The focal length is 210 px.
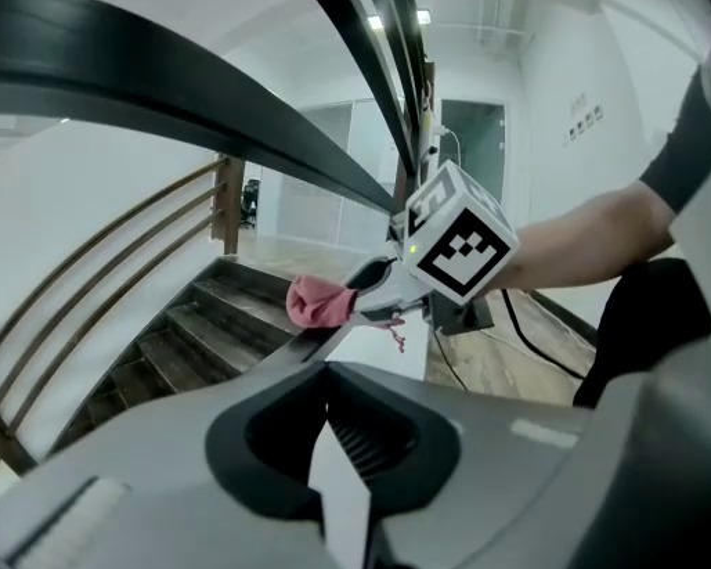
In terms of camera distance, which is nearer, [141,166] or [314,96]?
[141,166]

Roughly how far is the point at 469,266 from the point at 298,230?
319.4cm

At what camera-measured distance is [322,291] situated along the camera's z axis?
23.9 cm

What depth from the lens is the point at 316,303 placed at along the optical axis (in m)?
0.237

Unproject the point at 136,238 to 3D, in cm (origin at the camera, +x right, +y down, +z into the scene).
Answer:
(-118.9, -22.4, 75.2)

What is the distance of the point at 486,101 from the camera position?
1.850 meters

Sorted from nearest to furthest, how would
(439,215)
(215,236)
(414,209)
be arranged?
1. (439,215)
2. (414,209)
3. (215,236)

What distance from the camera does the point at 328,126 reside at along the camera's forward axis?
258.9cm

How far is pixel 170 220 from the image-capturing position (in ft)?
3.028

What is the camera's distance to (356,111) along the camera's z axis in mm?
2374

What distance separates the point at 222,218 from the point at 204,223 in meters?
0.136

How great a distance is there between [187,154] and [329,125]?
2.415 meters

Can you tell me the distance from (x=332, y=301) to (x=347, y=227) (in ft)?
8.860

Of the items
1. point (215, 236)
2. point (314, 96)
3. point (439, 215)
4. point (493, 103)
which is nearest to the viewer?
point (439, 215)

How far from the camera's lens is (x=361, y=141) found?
246.9cm

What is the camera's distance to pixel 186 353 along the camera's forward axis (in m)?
0.871

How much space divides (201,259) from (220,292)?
13.71 inches

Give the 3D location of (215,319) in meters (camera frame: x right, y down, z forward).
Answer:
(-0.801, 0.218, 1.039)

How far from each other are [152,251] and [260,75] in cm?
300.0

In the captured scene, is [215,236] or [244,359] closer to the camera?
[244,359]

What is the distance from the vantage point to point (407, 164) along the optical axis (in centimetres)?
60.3

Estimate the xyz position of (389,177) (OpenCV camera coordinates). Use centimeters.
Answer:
(46.5, -135.8, 248.1)

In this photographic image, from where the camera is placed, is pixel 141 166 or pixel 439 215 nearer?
pixel 439 215
